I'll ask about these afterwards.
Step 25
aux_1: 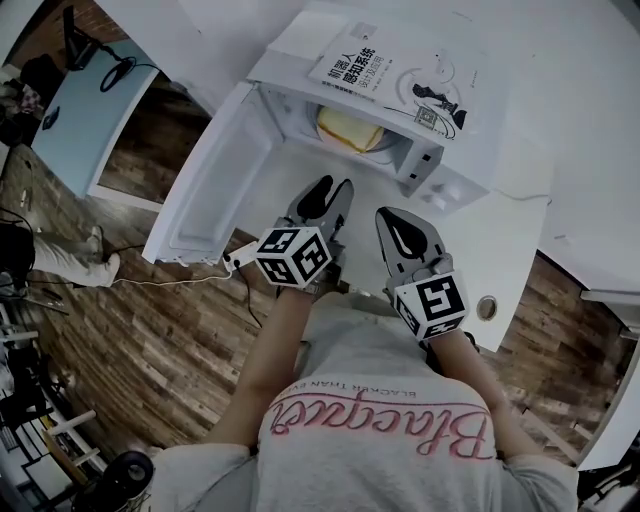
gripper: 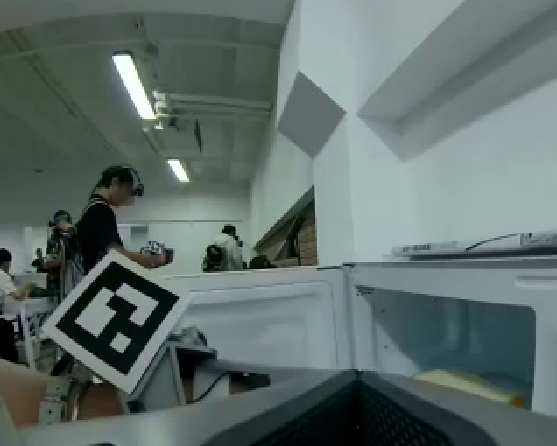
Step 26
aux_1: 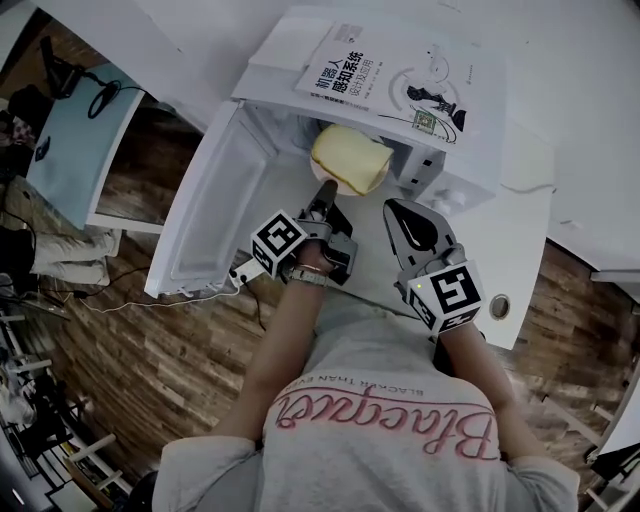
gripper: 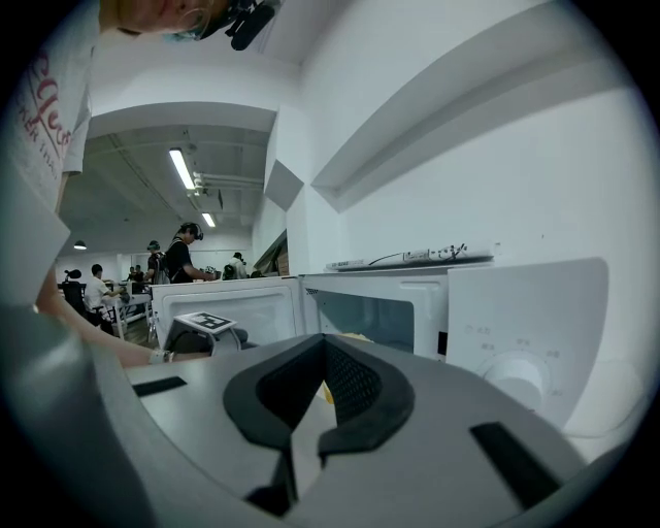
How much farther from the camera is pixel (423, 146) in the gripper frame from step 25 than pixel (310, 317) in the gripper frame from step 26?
12.2 in
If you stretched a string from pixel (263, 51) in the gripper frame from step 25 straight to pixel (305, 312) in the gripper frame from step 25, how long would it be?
117.2 in
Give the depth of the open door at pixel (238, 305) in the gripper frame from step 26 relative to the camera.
12.5 in
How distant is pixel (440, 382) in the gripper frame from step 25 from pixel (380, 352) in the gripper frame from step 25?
5.1 in
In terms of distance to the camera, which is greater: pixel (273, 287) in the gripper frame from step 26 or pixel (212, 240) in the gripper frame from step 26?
Pixel (212, 240) in the gripper frame from step 26
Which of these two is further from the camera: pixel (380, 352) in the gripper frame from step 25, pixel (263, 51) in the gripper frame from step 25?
Pixel (263, 51) in the gripper frame from step 25
